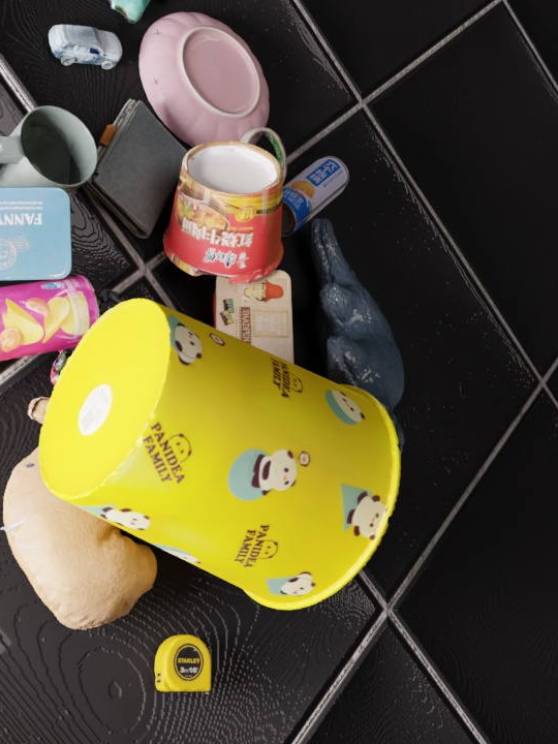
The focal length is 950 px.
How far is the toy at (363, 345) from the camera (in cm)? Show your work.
Edge pixels: (317, 218), (402, 446)
Actual size ≈ 28.9 cm
Apparent size = √((402 - 317)² + (446 - 218)²) = 243 px
Depth = focal length × actual size / apparent size = 950 × 28.9 / 243 = 113.0 cm
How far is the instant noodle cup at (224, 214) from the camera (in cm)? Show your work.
Edge pixels: (247, 131), (247, 283)
Actual size ≈ 16.7 cm
Apparent size = 283 - 131 = 152 px
Depth = focal length × actual size / apparent size = 950 × 16.7 / 152 = 104.4 cm
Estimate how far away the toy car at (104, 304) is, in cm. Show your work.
Edge pixels: (116, 292), (48, 376)
Actual size ≈ 11.0 cm
Apparent size = √((116 - 48)² + (376 - 292)²) = 108 px
Depth = focal length × actual size / apparent size = 950 × 11.0 / 108 = 96.8 cm
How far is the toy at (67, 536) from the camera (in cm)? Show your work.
Edge pixels: (11, 470), (149, 590)
Actual size ≈ 17.3 cm
Apparent size = √((149 - 11)² + (590 - 470)²) = 183 px
Depth = focal length × actual size / apparent size = 950 × 17.3 / 183 = 89.8 cm
